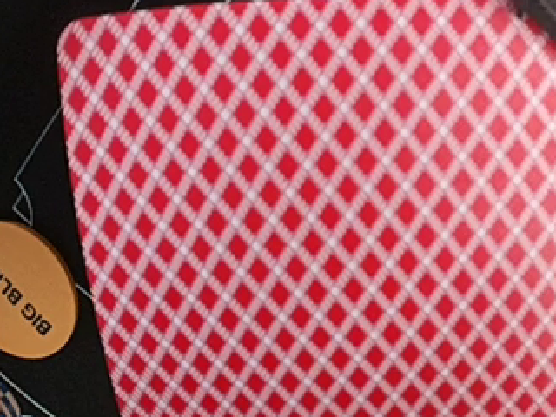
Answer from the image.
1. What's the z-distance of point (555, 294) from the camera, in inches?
2.3
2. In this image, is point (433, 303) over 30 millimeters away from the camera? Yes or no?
Yes.
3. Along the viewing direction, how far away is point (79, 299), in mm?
184
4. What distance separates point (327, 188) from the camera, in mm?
57
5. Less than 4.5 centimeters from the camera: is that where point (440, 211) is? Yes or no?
No.
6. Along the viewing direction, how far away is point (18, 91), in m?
0.167
